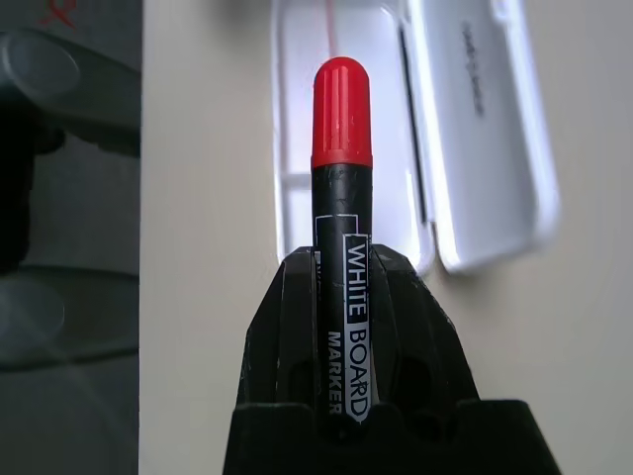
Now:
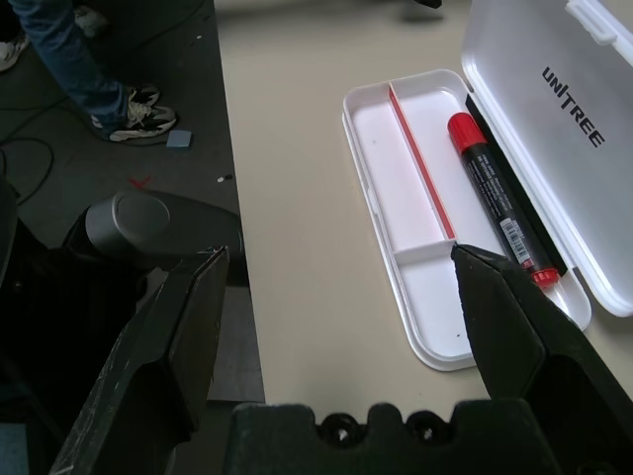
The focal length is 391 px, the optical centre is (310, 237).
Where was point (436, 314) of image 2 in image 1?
[308, 237]
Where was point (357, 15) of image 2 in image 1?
out of view
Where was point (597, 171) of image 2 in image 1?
[471, 142]
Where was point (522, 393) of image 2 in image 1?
on the gripper
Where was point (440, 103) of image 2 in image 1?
[377, 21]
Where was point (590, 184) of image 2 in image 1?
[464, 151]
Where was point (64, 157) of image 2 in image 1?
out of view
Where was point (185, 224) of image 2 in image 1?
[97, 87]
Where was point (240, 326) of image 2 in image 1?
hidden
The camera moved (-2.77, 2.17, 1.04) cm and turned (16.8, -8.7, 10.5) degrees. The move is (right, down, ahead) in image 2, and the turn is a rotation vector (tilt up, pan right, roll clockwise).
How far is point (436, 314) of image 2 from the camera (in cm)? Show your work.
In image 1: (308, 237)
Lens distortion: small
Corrected for the turn = (308, 237) rotated by (-16.8, 8.7, -10.5) degrees = (380, 350)
Parallax in x = 380 - 436 = -56 px
Pixels from centre = 380 - 310 = 70 px
Depth = (focal length · move right - pixels from centre · move ahead) / parallax = (391 · (-2.77) - 70 · 1.04) / (-56) = (-1083.07 - 72.8) / (-56) = -1155.87 / (-56) = 20.6 cm
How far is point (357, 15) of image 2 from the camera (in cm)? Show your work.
In image 1: out of view, so can't triangulate
Depth ≈ 34.8 cm
